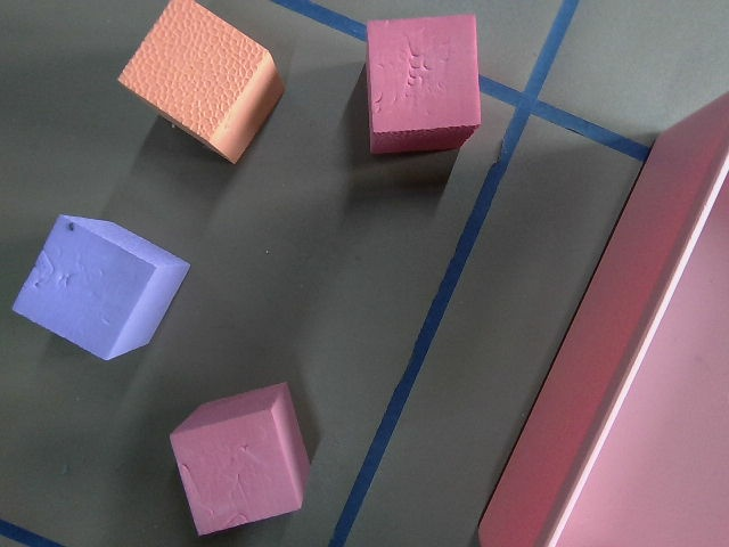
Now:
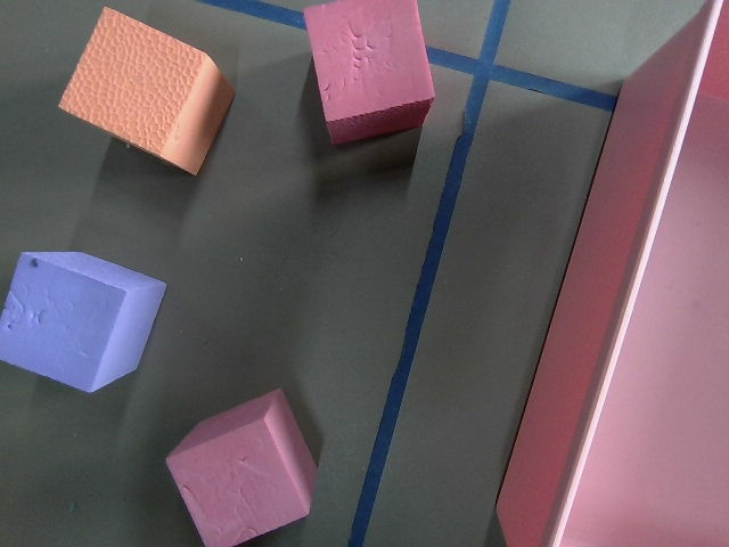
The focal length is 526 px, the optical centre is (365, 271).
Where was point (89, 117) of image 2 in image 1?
[146, 95]
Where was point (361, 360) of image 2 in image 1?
[368, 366]
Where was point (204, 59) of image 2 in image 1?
[265, 56]
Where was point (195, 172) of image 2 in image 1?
[234, 161]
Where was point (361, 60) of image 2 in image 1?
[415, 79]
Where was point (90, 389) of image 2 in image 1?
[106, 356]
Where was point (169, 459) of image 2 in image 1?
[172, 436]
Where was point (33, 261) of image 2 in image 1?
[70, 225]
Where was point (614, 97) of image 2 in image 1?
[647, 148]
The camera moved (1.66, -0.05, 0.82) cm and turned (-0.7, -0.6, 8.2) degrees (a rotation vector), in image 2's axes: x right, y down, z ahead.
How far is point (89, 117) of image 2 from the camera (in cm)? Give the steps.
Match in image 1: (146, 95)
Lens distortion: small
With the camera's turn undone = (146, 95) rotated by (0.7, 0.6, -8.2) degrees = (128, 121)
Disparity in x = 128 - 89 = 39 px
Pixels from centre = 128 - 365 = -237 px
Depth = (focal length * move right - pixels from centre * move ahead) / disparity = (526 * 1.66 - (-237) * 0.82) / 39 = (873.16 - (-194.34)) / 39 = 1067.5 / 39 = 27.4 cm
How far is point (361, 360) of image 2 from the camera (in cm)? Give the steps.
Match in image 1: (368, 366)
Lens distortion: small
With the camera's turn undone = (368, 366) rotated by (0.7, 0.6, -8.2) degrees = (387, 358)
Disparity in x = 387 - 361 = 26 px
Pixels from centre = 387 - 365 = 22 px
Depth = (focal length * move right - pixels from centre * move ahead) / disparity = (526 * 1.66 - 22 * 0.82) / 26 = (873.16 - 18.04) / 26 = 855.12 / 26 = 32.9 cm
